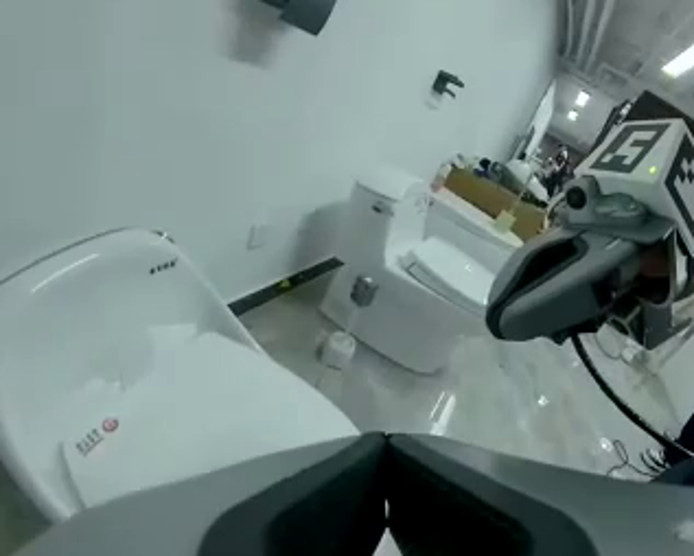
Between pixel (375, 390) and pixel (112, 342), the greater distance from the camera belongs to pixel (375, 390).
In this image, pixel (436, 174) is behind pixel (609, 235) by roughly 83.2 in.
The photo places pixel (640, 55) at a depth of 106.8 in.
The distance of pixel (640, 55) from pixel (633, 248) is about 200.9 in.
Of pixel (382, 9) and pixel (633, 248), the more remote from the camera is pixel (382, 9).
